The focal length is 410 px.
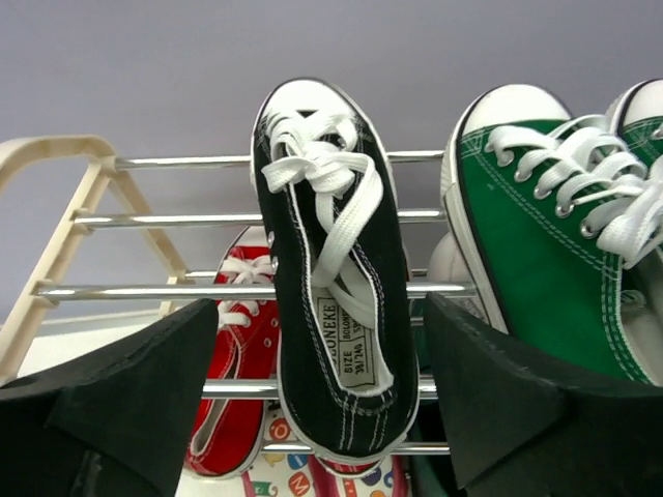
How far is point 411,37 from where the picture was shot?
324 mm

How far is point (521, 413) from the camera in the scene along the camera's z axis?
0.233 feet

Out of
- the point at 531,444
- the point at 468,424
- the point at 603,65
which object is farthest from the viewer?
the point at 603,65

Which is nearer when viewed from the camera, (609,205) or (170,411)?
(170,411)

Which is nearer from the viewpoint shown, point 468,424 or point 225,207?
point 468,424

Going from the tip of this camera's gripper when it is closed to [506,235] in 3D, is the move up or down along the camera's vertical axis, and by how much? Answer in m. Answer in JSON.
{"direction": "up", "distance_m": 0.027}

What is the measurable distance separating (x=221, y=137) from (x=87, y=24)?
129mm

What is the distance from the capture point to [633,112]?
10.11 inches

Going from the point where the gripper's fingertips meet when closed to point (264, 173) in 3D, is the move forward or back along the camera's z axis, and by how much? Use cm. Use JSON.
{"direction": "forward", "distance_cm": 2.2}

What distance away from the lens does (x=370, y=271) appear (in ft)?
0.567

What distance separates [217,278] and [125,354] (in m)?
0.305

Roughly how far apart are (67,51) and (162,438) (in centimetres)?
33.3

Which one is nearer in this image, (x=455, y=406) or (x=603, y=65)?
(x=455, y=406)

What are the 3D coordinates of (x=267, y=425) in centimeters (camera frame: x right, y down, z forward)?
(-5.6, 14.7, 34.5)

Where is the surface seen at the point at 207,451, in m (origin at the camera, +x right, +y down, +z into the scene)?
(-0.087, 0.139, 0.281)

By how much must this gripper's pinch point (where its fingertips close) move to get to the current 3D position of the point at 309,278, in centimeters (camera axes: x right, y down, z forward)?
(-0.5, -0.9, 1.6)

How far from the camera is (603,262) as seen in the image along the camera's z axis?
0.164 meters

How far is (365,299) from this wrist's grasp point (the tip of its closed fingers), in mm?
25

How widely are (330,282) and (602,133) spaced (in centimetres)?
15.3

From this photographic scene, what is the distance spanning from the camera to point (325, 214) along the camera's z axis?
16.8cm

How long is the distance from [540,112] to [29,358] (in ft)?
2.338

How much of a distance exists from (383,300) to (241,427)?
19.3 centimetres

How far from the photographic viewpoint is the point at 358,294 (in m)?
0.167

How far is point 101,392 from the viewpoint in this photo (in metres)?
0.074

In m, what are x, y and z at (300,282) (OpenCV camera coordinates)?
(-0.013, 0.012, 0.165)

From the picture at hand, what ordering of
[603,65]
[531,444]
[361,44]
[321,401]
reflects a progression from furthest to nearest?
[603,65] → [361,44] → [321,401] → [531,444]

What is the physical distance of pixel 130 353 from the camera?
0.091 metres
